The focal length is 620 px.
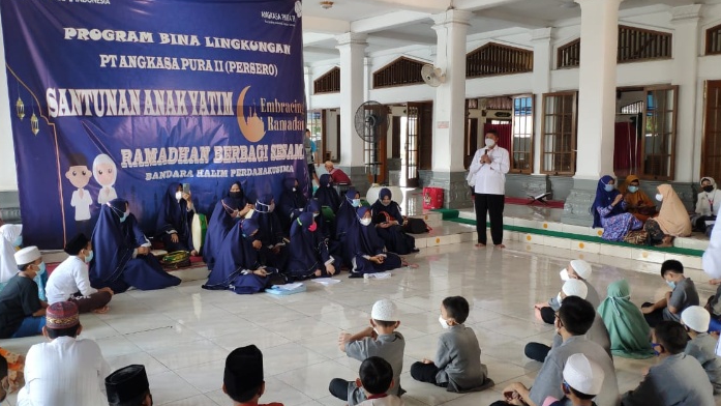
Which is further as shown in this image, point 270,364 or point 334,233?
point 334,233

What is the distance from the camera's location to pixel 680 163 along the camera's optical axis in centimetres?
959

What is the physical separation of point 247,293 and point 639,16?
783cm

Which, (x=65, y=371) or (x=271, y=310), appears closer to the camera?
(x=65, y=371)

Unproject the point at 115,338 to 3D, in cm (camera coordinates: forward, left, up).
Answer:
(438, 175, -96)

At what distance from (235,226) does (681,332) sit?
4095 mm

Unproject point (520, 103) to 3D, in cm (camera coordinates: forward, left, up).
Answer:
(1157, -298, 186)

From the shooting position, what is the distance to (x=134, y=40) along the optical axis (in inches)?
239

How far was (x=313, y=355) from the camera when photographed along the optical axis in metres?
4.02

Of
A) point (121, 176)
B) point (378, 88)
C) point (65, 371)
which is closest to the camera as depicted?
point (65, 371)

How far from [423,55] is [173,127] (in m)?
7.91

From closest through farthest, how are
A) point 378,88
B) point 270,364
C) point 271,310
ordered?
point 270,364 → point 271,310 → point 378,88

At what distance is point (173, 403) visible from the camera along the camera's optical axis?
3.29m

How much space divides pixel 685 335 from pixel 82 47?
542cm

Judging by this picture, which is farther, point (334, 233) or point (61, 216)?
point (334, 233)

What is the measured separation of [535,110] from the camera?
1126 centimetres

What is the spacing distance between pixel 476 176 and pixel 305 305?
11.4ft

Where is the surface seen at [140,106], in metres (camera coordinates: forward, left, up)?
(6.15, 2.22, 0.97)

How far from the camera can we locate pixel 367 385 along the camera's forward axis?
230 centimetres

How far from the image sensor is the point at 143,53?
20.1 feet

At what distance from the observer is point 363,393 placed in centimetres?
284

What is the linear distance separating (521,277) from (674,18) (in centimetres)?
547

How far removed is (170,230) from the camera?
644cm
